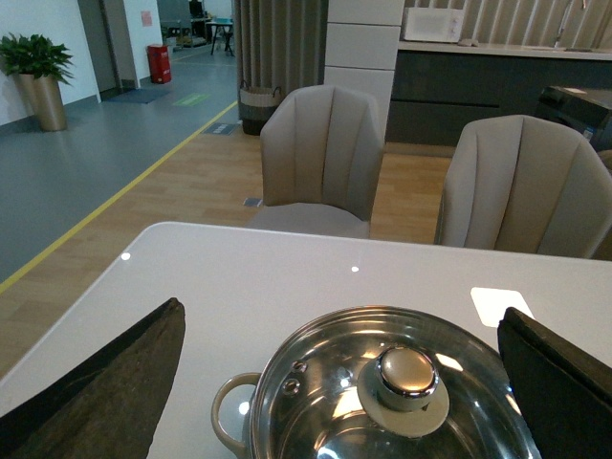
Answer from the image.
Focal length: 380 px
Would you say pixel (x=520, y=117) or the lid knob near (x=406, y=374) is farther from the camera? Pixel (x=520, y=117).
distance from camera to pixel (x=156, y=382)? 0.085 metres.
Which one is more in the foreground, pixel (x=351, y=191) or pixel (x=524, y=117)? Pixel (x=524, y=117).
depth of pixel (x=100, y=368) 0.072 metres.
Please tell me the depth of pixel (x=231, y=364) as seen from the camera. 0.523 metres.
